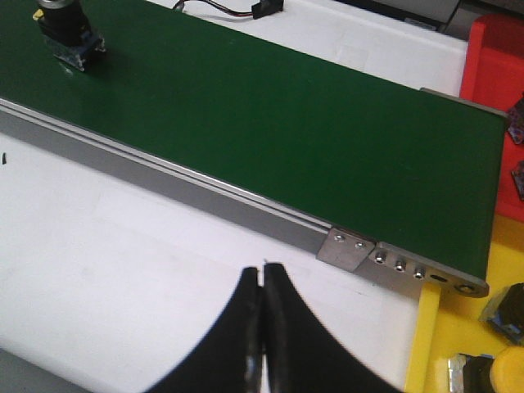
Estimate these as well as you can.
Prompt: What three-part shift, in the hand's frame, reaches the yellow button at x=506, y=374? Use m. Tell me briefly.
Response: Head 0.144 metres right, 0.119 metres down and 0.091 metres forward.

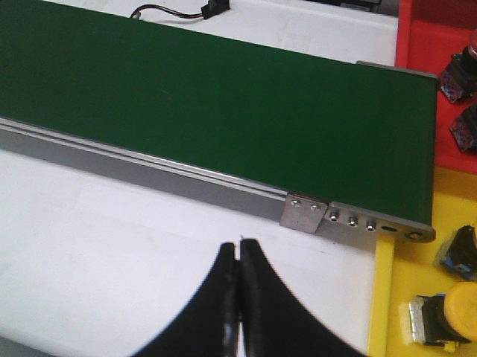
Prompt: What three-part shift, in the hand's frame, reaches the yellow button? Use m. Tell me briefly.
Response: Head 0.145 metres right, 0.094 metres down and 0.102 metres forward.

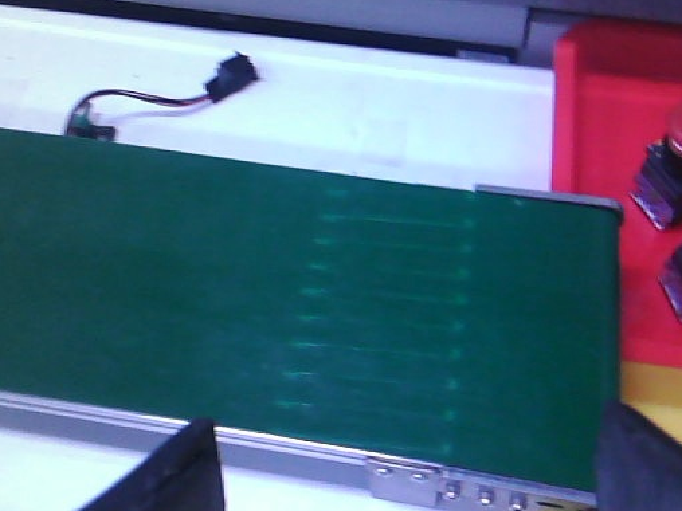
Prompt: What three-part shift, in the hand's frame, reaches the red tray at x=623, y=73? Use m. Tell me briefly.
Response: Head 0.156 metres right, 0.044 metres up and 0.415 metres forward.

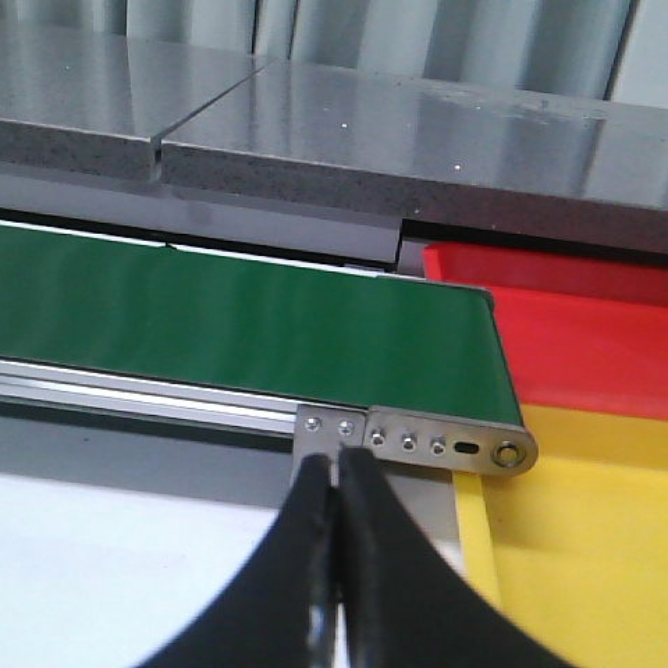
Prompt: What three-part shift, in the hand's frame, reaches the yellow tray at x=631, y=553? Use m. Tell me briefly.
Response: Head 0.148 metres right, 0.164 metres down and 0.190 metres forward.

